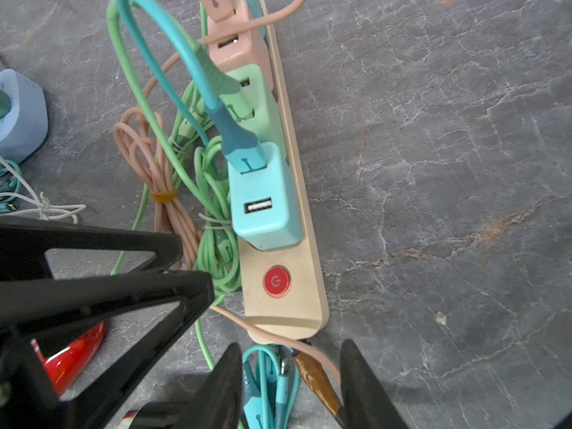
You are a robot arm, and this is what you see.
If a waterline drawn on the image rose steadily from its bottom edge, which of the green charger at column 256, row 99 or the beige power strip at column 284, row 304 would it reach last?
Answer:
the green charger
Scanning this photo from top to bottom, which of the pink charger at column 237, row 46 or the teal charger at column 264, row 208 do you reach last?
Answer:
the teal charger
